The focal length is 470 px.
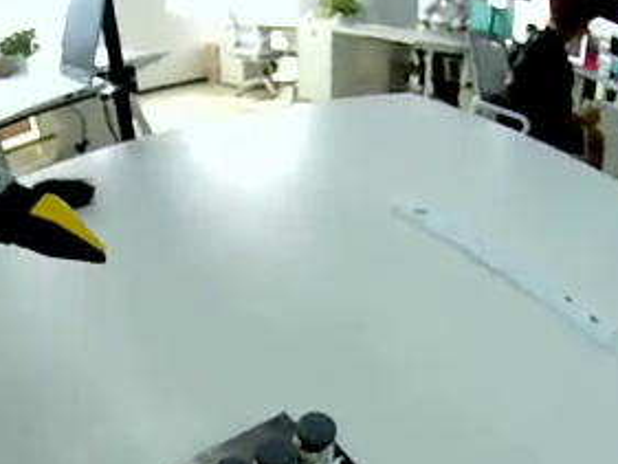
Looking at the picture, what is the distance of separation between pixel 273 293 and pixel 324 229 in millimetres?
127

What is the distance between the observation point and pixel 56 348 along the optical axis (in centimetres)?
31.9

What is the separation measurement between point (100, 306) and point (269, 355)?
0.519 feet

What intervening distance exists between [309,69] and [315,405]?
13.757 feet

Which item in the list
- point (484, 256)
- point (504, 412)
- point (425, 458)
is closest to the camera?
point (425, 458)

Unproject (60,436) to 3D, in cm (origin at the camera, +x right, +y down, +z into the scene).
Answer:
(-15.8, 12.6, 24.7)

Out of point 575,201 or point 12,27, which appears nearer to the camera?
point 575,201

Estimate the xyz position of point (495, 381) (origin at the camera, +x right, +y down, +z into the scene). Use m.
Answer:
(0.144, 0.101, 0.320)

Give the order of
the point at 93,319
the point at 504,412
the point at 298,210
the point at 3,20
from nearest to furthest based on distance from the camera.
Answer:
1. the point at 504,412
2. the point at 93,319
3. the point at 298,210
4. the point at 3,20

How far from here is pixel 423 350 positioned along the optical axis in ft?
1.127

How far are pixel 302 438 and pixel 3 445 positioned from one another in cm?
20.6

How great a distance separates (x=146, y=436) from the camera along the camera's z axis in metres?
0.255

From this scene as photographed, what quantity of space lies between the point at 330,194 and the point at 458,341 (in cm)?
27.6

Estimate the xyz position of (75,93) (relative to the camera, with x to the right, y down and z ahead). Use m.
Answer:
(-0.380, -0.266, 0.724)

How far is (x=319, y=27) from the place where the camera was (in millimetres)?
3887

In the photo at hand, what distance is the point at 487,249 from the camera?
1.633ft

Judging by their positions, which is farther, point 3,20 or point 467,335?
point 3,20

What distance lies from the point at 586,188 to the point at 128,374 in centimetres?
80.7

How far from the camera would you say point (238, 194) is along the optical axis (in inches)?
22.51

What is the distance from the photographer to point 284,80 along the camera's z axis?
462.7 centimetres

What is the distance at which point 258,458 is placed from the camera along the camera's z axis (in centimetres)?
18.1

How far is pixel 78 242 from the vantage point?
0.215 m
